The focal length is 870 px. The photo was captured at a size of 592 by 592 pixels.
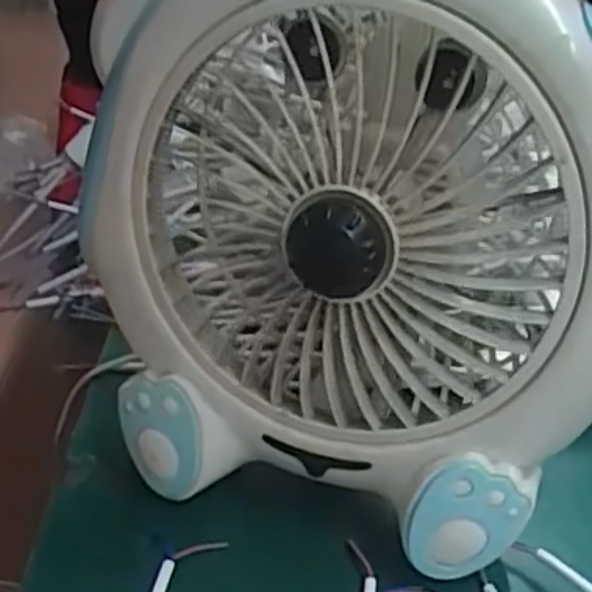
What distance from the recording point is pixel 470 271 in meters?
0.33

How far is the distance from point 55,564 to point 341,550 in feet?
0.40

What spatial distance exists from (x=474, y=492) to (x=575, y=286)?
0.10 meters

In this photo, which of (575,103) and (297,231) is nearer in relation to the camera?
(575,103)

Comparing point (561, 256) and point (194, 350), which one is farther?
point (194, 350)

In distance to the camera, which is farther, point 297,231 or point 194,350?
point 194,350

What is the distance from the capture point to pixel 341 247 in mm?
326

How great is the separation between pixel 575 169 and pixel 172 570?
0.23m

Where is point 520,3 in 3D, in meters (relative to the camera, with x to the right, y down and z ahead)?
(0.077, -0.099, 0.296)

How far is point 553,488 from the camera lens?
462 millimetres

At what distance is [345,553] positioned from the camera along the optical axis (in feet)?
1.27

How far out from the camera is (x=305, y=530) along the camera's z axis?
39.9cm

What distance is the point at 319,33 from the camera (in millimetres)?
323

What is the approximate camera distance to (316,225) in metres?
0.33

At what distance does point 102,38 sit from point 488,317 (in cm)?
19.2

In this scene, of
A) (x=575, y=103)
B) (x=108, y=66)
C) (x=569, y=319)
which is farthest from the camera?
(x=108, y=66)

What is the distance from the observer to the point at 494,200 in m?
0.33

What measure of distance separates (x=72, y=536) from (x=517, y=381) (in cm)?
20.6

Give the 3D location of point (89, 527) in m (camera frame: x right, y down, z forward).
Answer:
(-0.092, 0.104, 0.397)

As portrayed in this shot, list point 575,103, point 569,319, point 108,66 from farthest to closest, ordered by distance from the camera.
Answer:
point 108,66 → point 569,319 → point 575,103

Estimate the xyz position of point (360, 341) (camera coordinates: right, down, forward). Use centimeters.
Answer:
(2.7, 1.9, 36.1)

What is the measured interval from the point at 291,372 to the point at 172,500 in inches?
3.19

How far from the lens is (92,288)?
1.937 ft
